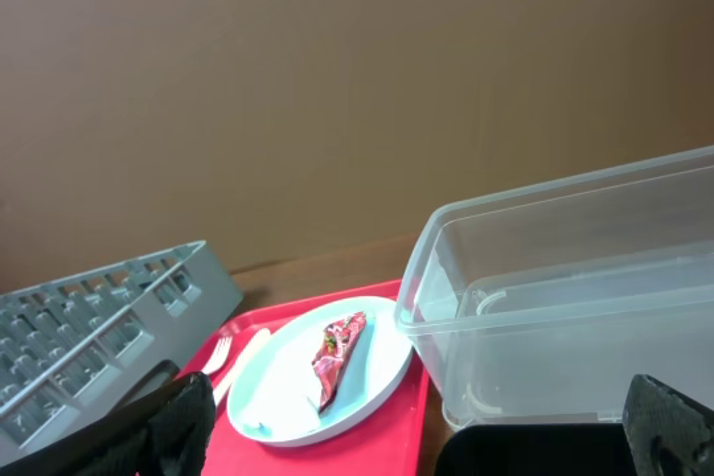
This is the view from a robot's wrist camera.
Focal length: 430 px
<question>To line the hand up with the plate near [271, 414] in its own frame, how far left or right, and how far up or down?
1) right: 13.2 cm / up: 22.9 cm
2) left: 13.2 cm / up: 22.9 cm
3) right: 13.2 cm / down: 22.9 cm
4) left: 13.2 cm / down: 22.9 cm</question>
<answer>4</answer>
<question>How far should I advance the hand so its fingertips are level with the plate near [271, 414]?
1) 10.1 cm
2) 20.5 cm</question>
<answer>2</answer>
